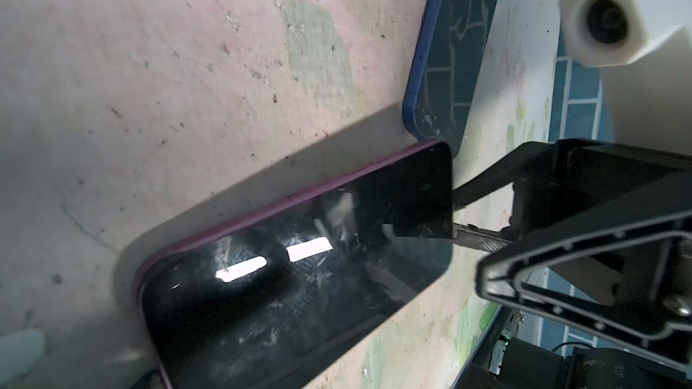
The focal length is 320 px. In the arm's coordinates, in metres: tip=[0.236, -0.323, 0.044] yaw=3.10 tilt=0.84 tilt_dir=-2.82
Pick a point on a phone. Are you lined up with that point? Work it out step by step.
Phone: at (288, 305)
Going straight down, the gripper lands at: (259, 346)
Gap right in the image ≈ 0.012 m
Gap up in the image ≈ 0.010 m
Image right, in the arm's axes = (cos(yaw), sin(yaw)) = (cos(3.10), sin(3.10)) = (-0.999, 0.042)
Image up, in the arm's axes = (-sin(yaw), cos(yaw)) = (-0.042, -0.999)
Move = gap right · image right + gap up · image up = 0.012 · (-0.999, 0.042) + 0.010 · (-0.042, -0.999) = (-0.012, -0.009) m
Goal = tip + move = (0.236, -0.323) + (-0.012, -0.009) = (0.224, -0.332) m
Distance to move = √((-0.012)² + (-0.009)²) = 0.015 m
Lined up (within 0.02 m)? 0.015 < 0.02, so yes
